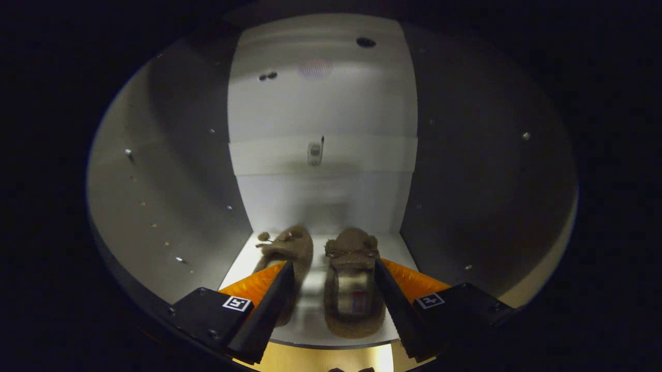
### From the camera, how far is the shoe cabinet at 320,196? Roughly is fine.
The camera is 32 centimeters from the shoe cabinet at 320,196.

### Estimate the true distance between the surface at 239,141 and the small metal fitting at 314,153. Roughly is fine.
Estimated: 14 centimeters.

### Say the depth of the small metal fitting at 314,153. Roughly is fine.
28 centimeters.

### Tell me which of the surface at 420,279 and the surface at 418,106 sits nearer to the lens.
The closer one is the surface at 420,279.

